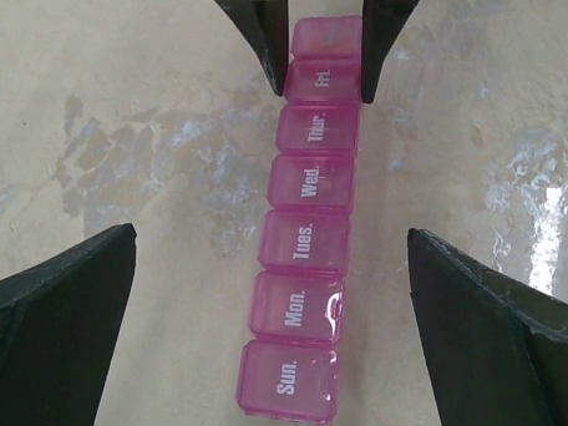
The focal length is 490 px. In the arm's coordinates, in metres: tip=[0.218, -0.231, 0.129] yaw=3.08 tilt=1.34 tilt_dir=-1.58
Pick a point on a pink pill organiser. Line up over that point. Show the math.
Pink pill organiser: at (290, 361)
Where the gripper would land: (307, 290)
Gap right in the picture ≈ -0.007 m
Gap up in the picture ≈ -0.028 m
Picture right, in the arm's axes = (cos(yaw), sin(yaw)) = (cos(3.08), sin(3.08)) = (-0.998, 0.062)
Picture up, in the arm's axes = (-sin(yaw), cos(yaw)) = (-0.062, -0.998)
Move = gap right * picture right + gap up * picture up = -0.007 * (-0.998, 0.062) + (-0.028) * (-0.062, -0.998) = (0.009, 0.028) m
Goal = tip + move = (0.218, -0.231) + (0.009, 0.028) = (0.227, -0.203) m
Distance to move = sqrt(0.009^2 + 0.028^2) = 0.029 m
Already lined up (within 0.02 m)? 0.029 >= 0.02, so no
